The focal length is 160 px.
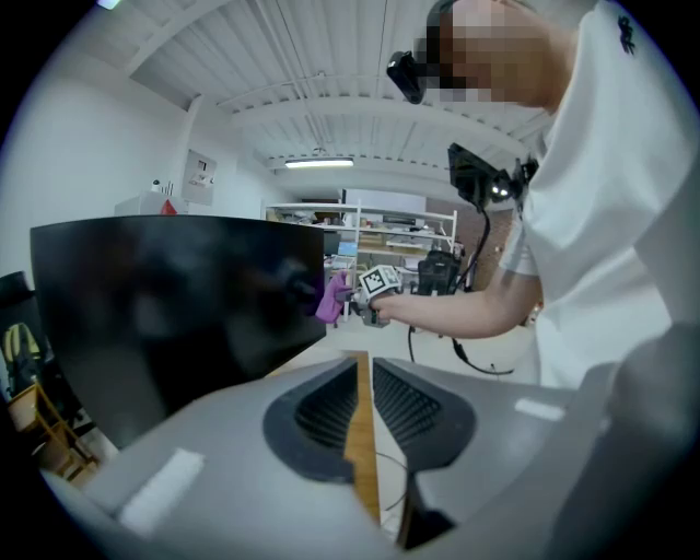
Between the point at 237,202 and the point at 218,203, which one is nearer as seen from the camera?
the point at 218,203

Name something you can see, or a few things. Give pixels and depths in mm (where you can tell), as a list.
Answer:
- monitor (164, 306)
- cloth (330, 298): 518 mm

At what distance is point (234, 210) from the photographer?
6.892 ft

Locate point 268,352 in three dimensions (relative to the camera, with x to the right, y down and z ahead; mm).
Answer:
(-198, 166, 326)

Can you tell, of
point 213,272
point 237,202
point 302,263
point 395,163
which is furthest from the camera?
point 395,163

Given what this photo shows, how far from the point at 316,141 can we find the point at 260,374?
10.517 ft

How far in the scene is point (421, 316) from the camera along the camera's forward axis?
1.257 feet

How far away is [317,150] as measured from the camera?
1990mm

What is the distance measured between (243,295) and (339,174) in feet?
12.153

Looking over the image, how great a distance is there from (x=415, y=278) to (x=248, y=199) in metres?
3.233

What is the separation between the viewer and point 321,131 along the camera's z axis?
2000 mm

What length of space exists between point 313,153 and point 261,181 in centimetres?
114.0

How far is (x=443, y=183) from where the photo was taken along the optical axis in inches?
123.91

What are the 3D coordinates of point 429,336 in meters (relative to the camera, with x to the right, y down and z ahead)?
(0.929, 0.742, 1.967)

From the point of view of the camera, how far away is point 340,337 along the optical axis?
1927 millimetres

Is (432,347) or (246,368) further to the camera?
(432,347)

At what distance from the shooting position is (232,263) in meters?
0.245

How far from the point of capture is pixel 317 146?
2.413 meters
